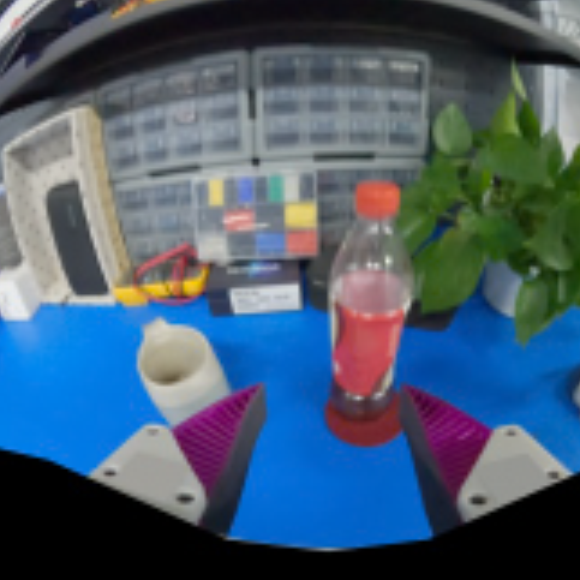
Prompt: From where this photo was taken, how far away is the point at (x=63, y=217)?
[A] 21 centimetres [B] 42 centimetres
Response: B

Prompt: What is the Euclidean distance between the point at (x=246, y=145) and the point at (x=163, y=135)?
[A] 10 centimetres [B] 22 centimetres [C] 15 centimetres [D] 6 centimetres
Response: C

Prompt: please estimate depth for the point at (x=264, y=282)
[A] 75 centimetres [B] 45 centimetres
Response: B

